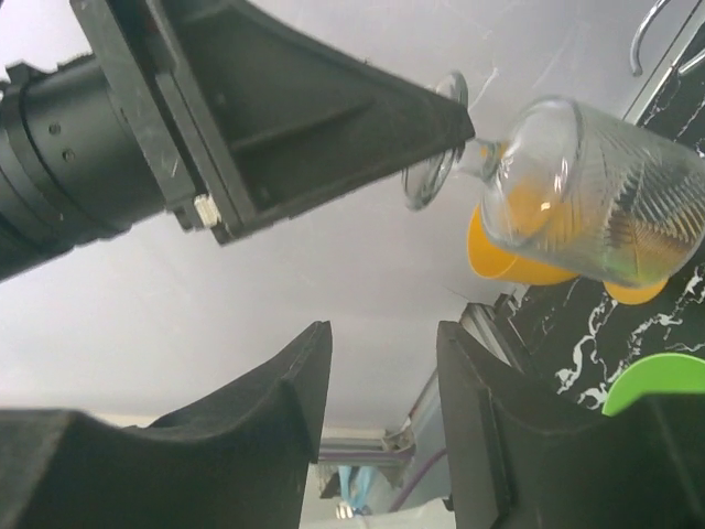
Q1. I'm wondering how far the spot at pixel (273,222) is from the spot at pixel (64,141). I need it in centimeters. Digits only.
A1. 7.5

Q2. Guess how far the spot at pixel (290,467) is from the lens. I need it in centimeters. Digits only.
A2. 9.1

Q3. camera to the spot at pixel (64,141) distance pls
I need it in centimeters. Digits only.
A3. 15.9

Q4. Which of the spot at pixel (133,181) and the spot at pixel (273,222) is at the greater distance from the camera?
A4. spot at pixel (133,181)

